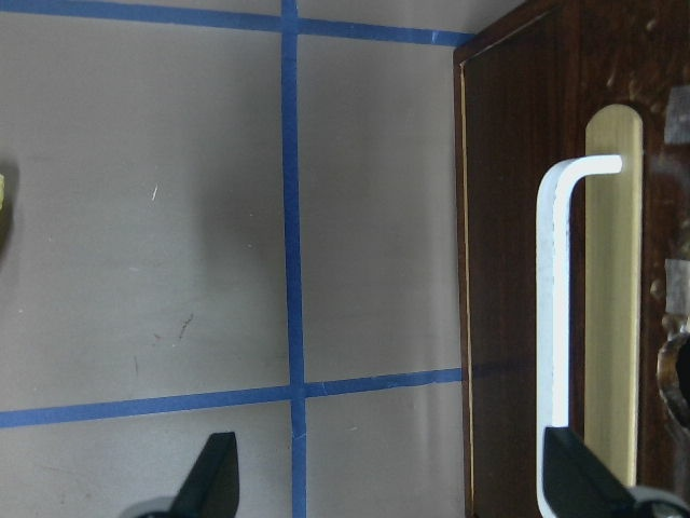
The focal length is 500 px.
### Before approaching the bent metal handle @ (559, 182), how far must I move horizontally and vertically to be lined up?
2.8 inches to the right / 3.3 inches up.

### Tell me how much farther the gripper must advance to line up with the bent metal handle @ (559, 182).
About 1.9 inches.

